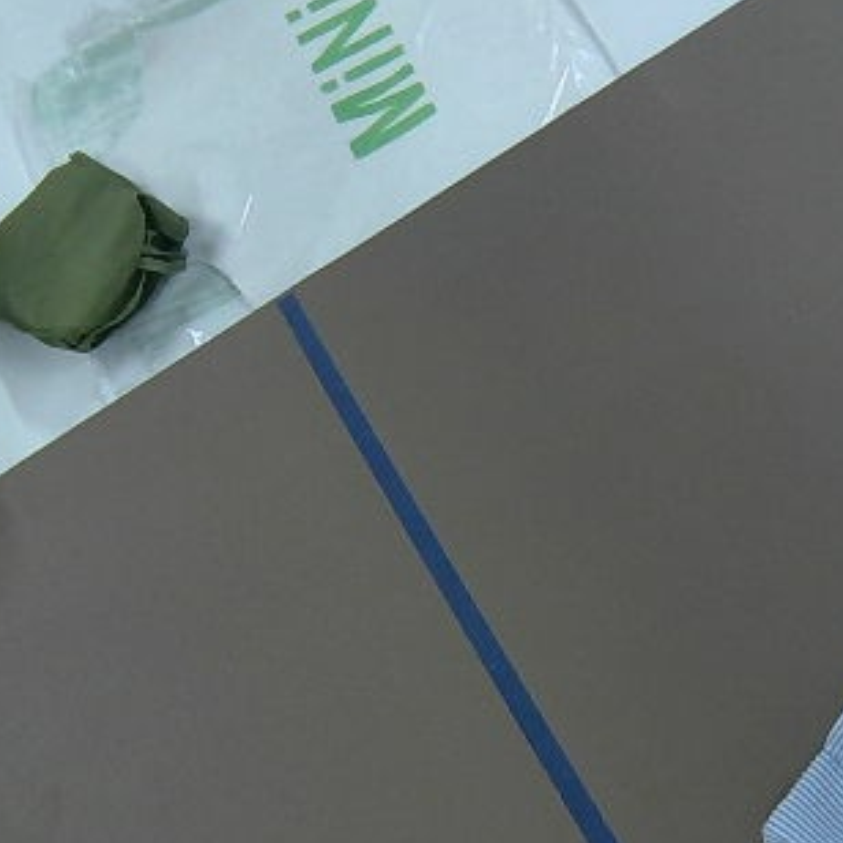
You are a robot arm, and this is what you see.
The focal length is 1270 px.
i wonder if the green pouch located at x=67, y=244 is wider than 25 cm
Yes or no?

no

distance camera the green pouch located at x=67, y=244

about 75.5 cm

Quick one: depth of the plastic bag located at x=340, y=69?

about 82.0 cm

